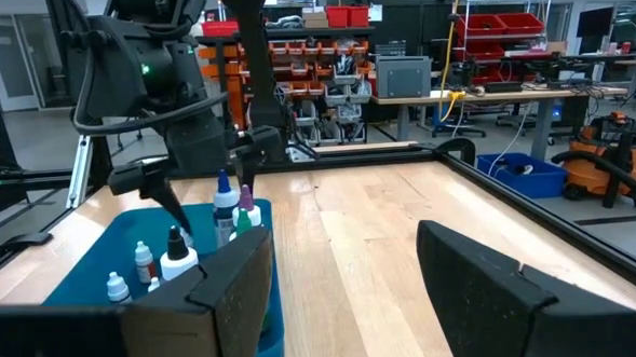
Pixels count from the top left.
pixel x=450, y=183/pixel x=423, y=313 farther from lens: Pixel x=450, y=183
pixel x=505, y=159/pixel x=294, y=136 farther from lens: Pixel x=505, y=159
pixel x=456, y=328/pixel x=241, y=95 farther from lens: Pixel x=241, y=95
